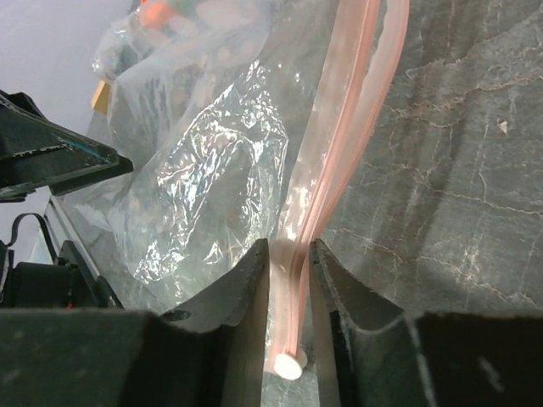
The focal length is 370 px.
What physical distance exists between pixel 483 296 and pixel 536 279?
1.9cm

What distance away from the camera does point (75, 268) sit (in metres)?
0.46

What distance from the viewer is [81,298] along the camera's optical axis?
0.42m

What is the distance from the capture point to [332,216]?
19.9cm

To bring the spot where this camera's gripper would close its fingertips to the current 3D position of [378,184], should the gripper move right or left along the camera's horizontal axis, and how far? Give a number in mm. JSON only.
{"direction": "right", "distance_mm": 47}

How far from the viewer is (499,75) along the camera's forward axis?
0.493 feet

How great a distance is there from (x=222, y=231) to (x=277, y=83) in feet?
0.38

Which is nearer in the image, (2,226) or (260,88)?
(260,88)

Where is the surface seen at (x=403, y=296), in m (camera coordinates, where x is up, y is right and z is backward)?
(-0.041, 0.059, -0.159)

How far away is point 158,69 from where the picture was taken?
419mm

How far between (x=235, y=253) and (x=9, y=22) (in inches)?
23.88

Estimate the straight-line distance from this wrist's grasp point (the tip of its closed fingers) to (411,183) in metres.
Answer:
0.07

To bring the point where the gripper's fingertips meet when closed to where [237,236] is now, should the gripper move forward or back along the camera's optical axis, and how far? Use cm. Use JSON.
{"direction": "forward", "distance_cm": 10.9}

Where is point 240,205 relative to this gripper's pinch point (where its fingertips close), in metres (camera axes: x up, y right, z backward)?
(0.016, -0.029, -0.116)

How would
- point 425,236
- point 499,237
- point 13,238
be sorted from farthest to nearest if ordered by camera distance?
point 13,238 > point 425,236 > point 499,237

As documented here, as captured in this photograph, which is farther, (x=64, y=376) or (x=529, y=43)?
(x=529, y=43)

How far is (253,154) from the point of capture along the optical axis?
0.887 ft

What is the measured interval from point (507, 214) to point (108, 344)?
14.8 cm

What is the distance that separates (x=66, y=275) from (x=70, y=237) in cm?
12.1

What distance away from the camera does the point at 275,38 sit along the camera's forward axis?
286 millimetres

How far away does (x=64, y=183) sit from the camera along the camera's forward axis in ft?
1.17

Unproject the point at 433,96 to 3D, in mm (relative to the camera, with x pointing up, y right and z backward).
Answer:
(51, 78, -171)

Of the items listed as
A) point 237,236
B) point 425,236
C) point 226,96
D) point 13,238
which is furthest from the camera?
point 13,238

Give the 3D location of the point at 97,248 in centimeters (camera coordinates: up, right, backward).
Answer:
(-5.4, -20.9, -45.5)

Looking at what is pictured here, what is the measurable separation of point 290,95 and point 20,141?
0.636ft

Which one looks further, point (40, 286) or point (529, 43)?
point (40, 286)

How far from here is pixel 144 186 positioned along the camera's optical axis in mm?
376
